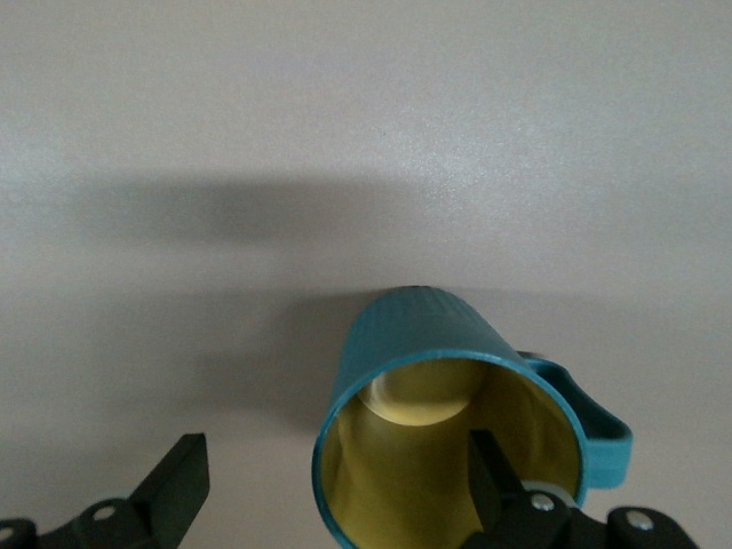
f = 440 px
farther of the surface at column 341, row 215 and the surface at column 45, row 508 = surface at column 45, row 508
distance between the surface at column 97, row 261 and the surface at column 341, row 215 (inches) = 5
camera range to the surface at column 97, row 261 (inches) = 8
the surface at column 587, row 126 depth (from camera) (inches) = 8
